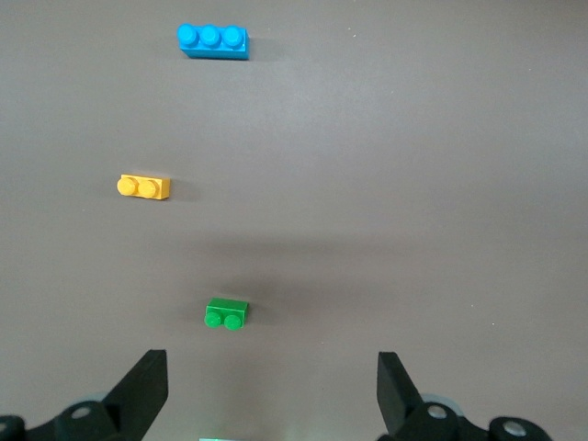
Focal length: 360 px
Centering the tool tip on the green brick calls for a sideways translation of 10.4 cm left.
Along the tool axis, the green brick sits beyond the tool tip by 40.6 cm.
